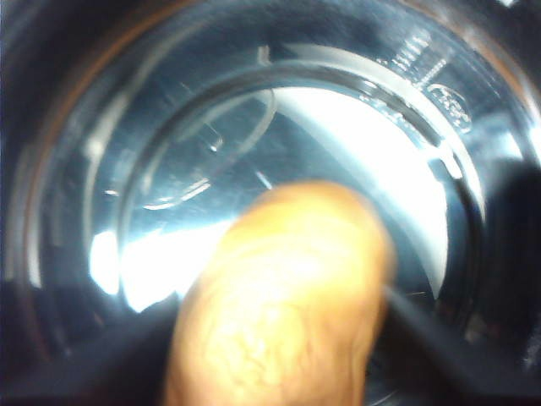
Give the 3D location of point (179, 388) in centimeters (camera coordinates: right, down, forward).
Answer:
(-2.1, 3.9, 8.1)

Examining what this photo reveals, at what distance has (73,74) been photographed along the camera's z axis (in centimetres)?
12.4

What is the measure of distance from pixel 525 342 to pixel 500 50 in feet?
0.289

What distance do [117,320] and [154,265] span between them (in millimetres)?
24

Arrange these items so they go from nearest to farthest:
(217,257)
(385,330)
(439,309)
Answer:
(217,257) < (385,330) < (439,309)

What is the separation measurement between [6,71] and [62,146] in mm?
32

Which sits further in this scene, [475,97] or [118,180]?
[118,180]

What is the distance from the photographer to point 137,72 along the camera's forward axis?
13.4 centimetres

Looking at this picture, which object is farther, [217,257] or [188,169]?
[188,169]

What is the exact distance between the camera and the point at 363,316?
0.087 m

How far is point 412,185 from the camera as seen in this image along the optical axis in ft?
0.487

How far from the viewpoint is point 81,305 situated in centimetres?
14.1

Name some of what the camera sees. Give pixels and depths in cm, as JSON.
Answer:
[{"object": "potato", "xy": [279, 296], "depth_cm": 7.9}, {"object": "steel bowl", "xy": [355, 127], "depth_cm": 14.8}]

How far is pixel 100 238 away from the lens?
5.77 inches

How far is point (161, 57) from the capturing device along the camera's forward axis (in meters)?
0.132

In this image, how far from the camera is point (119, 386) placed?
8.6cm

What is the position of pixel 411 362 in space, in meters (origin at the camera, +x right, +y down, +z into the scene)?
(0.035, 0.042, 0.100)

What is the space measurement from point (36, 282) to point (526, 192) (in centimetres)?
16.8
